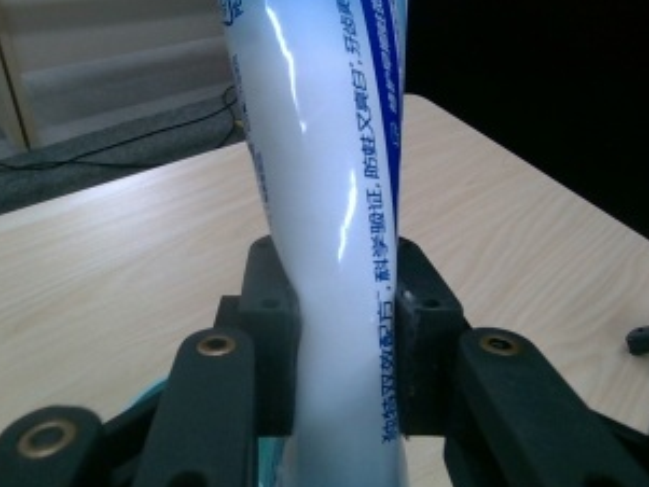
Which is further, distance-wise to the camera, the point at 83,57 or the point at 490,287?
the point at 83,57

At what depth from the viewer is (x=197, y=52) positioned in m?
1.77

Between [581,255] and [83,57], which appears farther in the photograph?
[83,57]

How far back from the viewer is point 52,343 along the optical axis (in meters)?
0.29

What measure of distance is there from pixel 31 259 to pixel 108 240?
56 millimetres

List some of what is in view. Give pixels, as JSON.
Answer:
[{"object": "tube", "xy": [324, 186]}]

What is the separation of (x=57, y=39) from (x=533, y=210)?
1.30 meters

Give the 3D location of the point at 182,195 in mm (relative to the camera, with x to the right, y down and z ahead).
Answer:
(-128, -44, 411)

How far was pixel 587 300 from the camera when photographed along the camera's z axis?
16.71 inches

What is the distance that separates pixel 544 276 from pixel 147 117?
1504mm

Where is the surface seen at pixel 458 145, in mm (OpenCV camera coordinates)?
(156, -115, 565)

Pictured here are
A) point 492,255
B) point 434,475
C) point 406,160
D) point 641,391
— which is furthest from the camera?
point 406,160

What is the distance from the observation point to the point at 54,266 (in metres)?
0.33

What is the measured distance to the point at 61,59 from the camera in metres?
1.26

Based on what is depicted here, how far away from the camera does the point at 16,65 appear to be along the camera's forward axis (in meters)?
1.18

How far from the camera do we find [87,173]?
1331 mm

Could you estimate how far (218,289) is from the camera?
1.141 ft

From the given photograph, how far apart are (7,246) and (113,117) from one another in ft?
4.50
